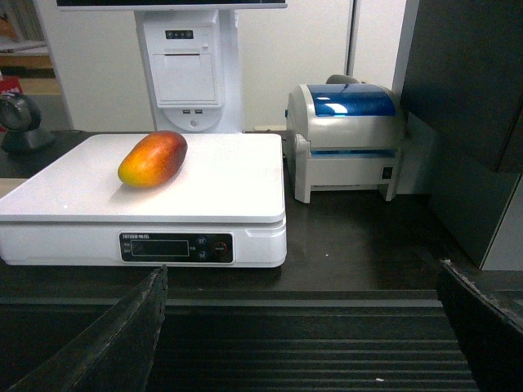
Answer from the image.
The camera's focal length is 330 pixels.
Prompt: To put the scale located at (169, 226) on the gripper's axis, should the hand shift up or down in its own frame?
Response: down

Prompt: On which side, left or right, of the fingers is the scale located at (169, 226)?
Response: left

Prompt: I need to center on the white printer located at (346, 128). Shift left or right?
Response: right

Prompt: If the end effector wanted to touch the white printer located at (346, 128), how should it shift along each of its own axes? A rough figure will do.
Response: 10 cm to the right, then 8 cm down, then 41 cm forward

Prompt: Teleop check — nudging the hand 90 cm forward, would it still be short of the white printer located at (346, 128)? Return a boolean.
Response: false

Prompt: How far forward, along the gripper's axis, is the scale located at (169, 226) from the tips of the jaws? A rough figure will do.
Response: 23 cm

